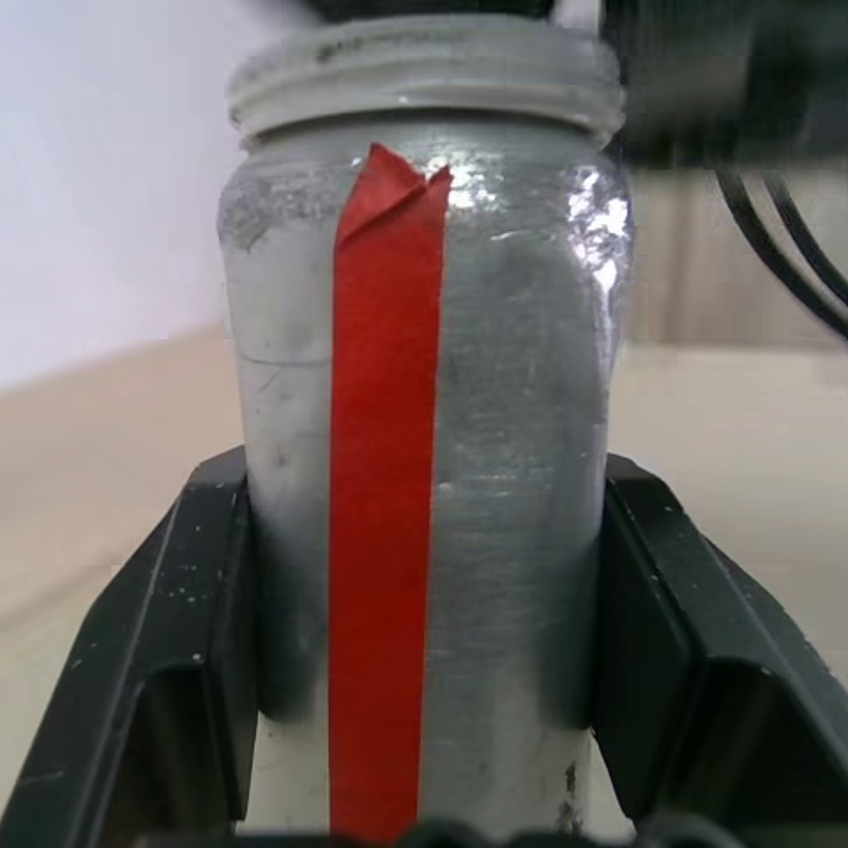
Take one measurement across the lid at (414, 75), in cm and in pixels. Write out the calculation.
Actual size ≈ 3.6 cm
Endpoints: (234, 74), (617, 78)
Size in pixels = √((617 − 234)² + (78 − 74)²) = 383 px
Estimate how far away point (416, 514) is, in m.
0.06
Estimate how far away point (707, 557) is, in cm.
6.6
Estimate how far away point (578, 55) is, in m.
0.06
